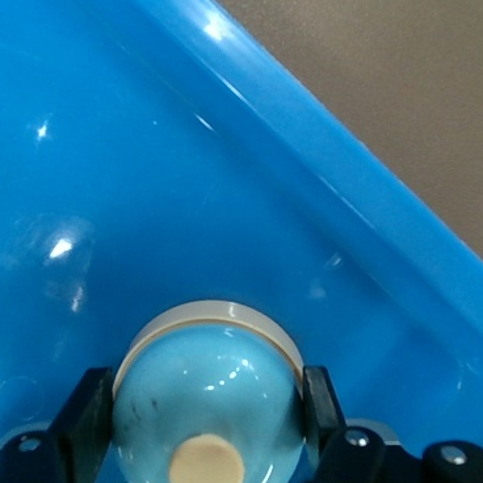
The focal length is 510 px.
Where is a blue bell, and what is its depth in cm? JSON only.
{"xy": [200, 410], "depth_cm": 12.9}
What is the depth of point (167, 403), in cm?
13.1
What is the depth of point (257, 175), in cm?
15.9
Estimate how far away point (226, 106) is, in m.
0.14
